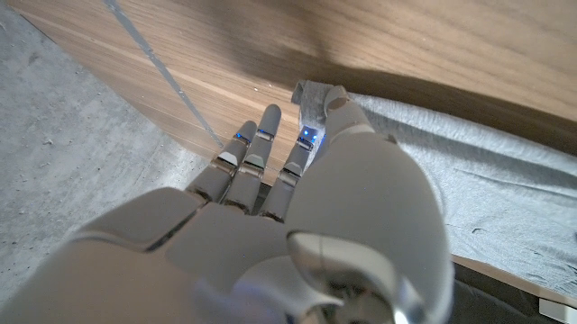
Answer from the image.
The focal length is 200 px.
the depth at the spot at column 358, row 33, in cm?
~12.4cm
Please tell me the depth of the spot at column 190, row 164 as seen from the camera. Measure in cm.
~74.3cm
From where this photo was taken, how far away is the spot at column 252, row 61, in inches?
~7.1in
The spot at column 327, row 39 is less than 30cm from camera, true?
yes
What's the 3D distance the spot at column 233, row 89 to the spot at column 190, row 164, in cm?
~59.3cm
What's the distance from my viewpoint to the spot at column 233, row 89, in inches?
~9.1in
